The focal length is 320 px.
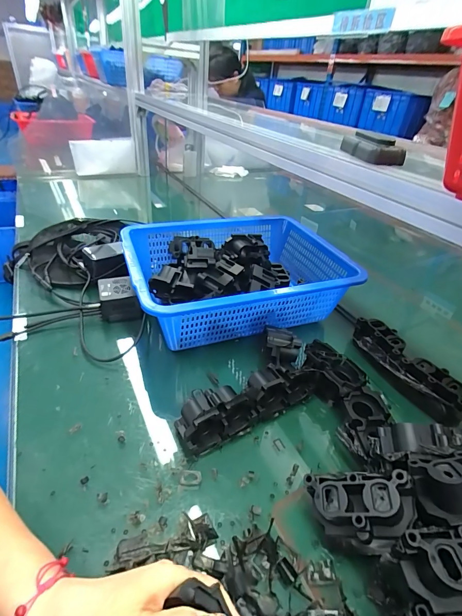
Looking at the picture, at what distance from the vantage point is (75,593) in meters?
0.208

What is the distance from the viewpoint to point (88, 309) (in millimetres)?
590

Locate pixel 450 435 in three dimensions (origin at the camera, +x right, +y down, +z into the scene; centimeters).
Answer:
(23.2, 13.5, 33.7)

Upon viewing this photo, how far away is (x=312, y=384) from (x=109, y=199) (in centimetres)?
139.9

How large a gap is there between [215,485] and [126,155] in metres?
1.474

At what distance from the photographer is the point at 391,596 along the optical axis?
0.292m

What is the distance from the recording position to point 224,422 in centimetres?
40.0

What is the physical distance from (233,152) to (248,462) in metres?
1.503

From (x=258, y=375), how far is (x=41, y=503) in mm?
292

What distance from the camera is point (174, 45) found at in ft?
4.400

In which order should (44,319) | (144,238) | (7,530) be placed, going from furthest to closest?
1. (144,238)
2. (44,319)
3. (7,530)

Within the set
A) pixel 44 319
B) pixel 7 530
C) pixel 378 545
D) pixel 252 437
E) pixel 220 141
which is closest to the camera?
pixel 7 530

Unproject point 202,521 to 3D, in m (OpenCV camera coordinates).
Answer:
(-0.030, 0.225, 0.338)

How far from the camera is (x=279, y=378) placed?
0.446m

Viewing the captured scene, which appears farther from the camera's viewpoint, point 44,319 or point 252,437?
point 44,319

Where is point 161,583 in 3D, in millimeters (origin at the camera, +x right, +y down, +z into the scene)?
(-47, 184, 214)

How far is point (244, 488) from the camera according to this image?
0.370 metres

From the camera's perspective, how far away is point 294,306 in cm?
55.4

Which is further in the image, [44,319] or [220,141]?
[220,141]

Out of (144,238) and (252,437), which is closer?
(252,437)

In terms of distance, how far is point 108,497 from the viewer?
13.79 inches

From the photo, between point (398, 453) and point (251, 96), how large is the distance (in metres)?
1.994

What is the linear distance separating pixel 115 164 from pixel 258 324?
128.4 cm
